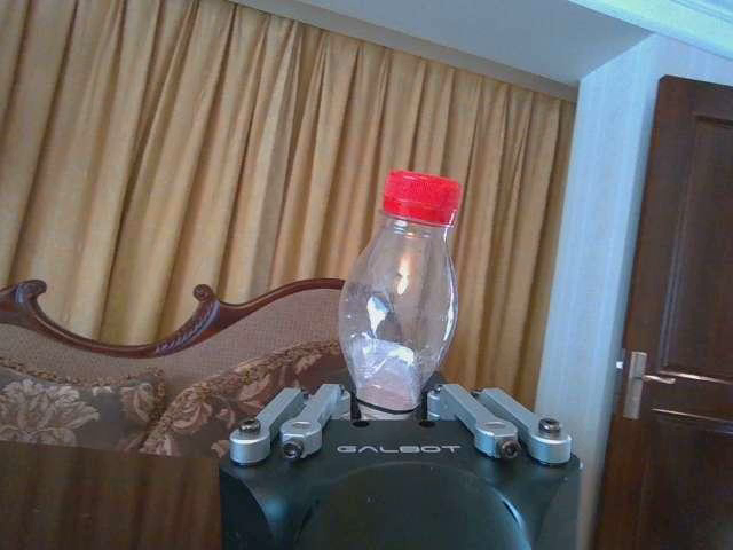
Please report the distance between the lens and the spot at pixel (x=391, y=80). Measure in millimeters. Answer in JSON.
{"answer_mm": 2403}
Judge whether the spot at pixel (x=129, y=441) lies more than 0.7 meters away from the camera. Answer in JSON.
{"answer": true}
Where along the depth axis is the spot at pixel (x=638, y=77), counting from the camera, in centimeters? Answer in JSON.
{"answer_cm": 180.4}
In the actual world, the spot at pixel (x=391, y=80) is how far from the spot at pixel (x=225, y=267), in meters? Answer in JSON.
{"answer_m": 1.322}
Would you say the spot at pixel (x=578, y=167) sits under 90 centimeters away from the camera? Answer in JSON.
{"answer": false}
